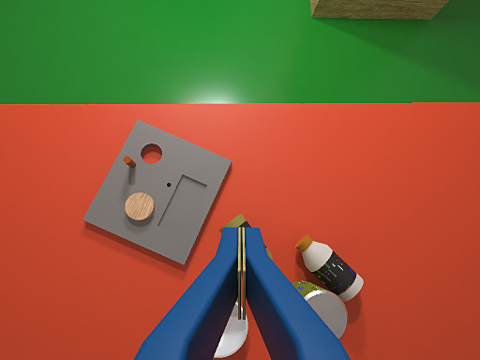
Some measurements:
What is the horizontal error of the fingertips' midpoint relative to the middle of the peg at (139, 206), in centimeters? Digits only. 16
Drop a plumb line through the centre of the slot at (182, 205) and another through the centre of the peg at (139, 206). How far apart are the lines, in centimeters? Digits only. 7
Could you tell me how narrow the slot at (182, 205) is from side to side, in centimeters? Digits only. 5
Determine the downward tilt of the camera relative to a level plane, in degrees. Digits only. 78
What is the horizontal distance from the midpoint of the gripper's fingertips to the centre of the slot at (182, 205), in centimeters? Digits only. 10
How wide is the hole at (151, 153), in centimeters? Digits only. 4
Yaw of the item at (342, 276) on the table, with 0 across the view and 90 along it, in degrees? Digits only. 44
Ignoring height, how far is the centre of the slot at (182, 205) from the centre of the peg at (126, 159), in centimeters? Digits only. 12
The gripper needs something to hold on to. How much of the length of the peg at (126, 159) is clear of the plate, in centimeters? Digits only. 3
